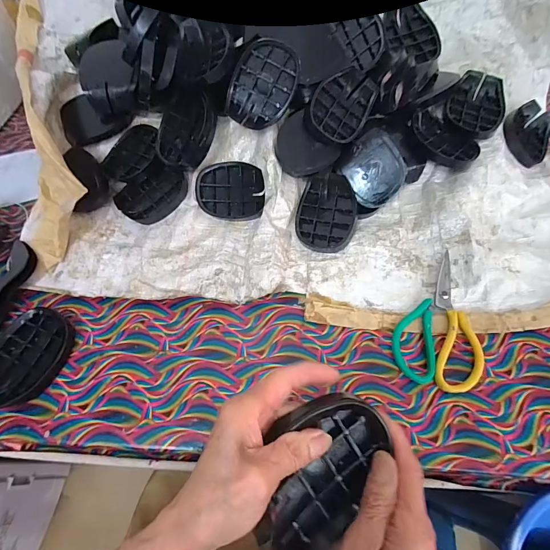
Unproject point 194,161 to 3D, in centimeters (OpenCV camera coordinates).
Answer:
(-12.7, -17.8, 53.0)

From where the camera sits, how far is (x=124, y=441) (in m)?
0.383

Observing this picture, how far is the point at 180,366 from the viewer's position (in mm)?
423

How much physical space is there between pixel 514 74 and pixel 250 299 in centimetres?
63.4

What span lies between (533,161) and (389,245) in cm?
32.4

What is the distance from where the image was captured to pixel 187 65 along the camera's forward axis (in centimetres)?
50.2

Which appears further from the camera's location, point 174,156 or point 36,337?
point 174,156

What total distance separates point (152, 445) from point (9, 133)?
0.704m

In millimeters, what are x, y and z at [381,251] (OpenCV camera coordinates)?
(155, -33, 488)

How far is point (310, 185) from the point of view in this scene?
1.730 ft

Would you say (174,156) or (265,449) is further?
(174,156)

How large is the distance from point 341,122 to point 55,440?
56.4 centimetres

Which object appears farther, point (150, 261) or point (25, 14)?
point (25, 14)

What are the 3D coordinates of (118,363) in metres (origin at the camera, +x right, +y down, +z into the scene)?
(-0.197, 0.112, 0.426)

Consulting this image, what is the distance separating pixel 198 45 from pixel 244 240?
1.006 feet

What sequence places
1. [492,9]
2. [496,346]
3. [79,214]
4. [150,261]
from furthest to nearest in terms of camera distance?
[492,9]
[79,214]
[150,261]
[496,346]

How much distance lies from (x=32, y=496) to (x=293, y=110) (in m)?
1.043

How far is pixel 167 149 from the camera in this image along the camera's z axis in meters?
0.531

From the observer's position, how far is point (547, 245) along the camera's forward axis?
49.6 cm

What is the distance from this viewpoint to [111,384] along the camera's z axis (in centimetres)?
41.2

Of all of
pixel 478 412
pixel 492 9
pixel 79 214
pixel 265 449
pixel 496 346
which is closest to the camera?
pixel 265 449

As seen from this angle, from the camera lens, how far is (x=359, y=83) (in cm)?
52.4

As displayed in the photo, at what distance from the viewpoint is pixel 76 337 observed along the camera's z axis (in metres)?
0.441
